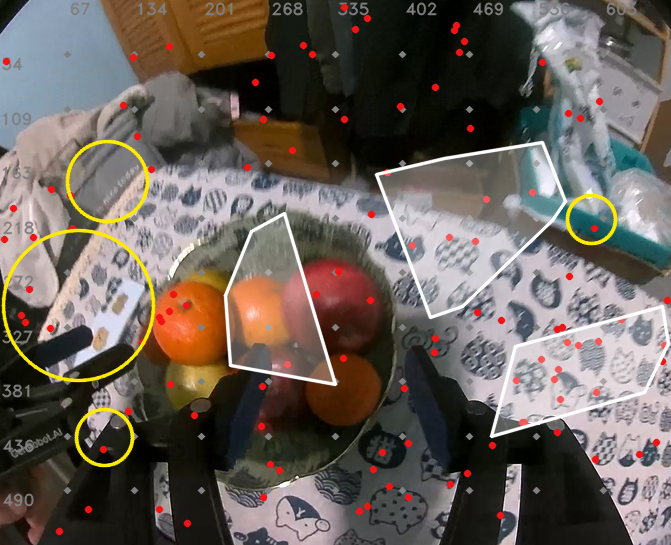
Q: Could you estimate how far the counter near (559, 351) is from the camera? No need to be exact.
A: approx. 194mm
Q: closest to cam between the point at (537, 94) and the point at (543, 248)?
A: the point at (543, 248)
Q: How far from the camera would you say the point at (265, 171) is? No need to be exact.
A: approx. 894mm
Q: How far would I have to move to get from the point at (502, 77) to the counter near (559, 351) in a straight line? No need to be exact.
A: approx. 408mm
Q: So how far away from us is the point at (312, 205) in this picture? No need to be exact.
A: approx. 312mm
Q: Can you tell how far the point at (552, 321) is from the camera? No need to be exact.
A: approx. 207mm
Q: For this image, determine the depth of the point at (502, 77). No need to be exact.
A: approx. 322mm
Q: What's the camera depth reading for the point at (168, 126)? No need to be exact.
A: approx. 571mm
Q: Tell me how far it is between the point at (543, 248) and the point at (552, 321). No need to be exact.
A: approx. 72mm
